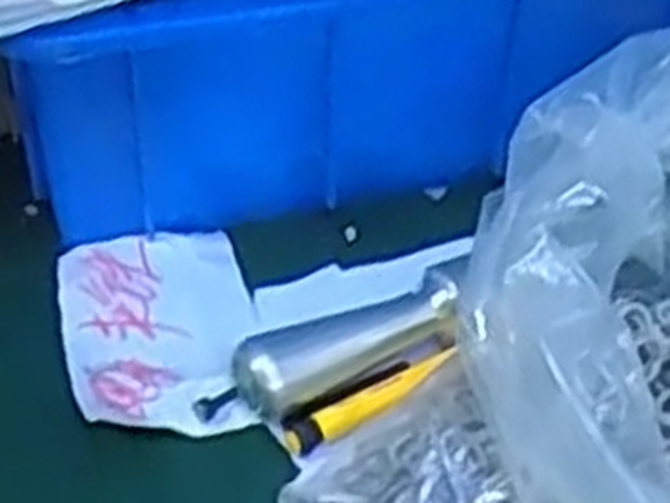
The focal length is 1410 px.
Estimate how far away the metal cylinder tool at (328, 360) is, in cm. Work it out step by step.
Opposite edges: (205, 410), (458, 290)
Real size across the line of sight ≈ 7.5 cm
Apparent size = √((458 − 205)² + (410 − 290)²) = 280 px
Distance = focal length × real size ÷ apparent size = 1410 × 7.5 ÷ 280 = 37.8 cm
